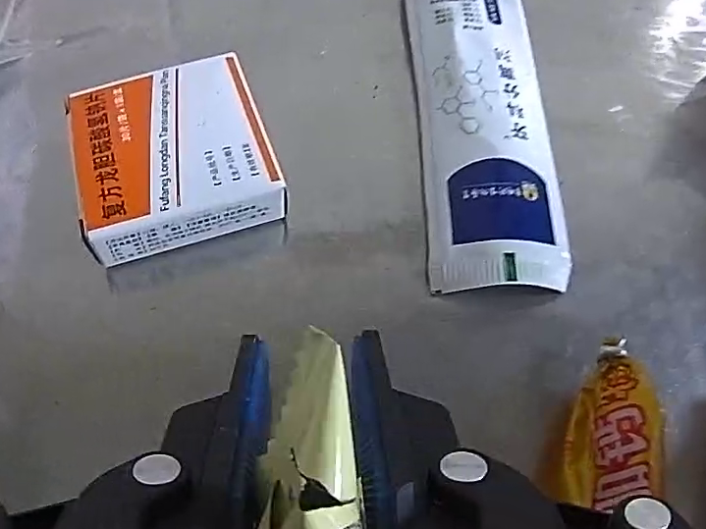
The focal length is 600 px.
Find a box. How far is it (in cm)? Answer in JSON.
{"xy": [175, 162], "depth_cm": 14.6}
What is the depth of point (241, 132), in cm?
15.3
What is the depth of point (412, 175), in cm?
17.0
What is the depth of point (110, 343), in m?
0.14
